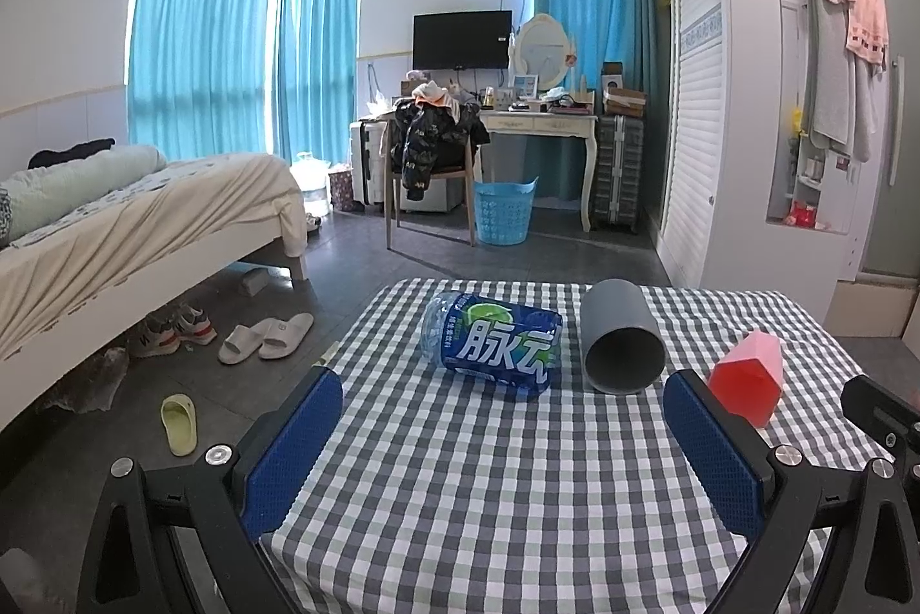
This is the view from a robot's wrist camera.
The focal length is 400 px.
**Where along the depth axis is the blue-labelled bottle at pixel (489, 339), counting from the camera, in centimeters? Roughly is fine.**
31 cm

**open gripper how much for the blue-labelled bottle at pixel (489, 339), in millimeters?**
65 mm

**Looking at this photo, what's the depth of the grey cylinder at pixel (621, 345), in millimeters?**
366 mm

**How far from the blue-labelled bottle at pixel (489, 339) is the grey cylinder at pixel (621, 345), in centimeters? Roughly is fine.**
14 cm

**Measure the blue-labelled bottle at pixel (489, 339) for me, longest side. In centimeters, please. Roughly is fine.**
11 cm

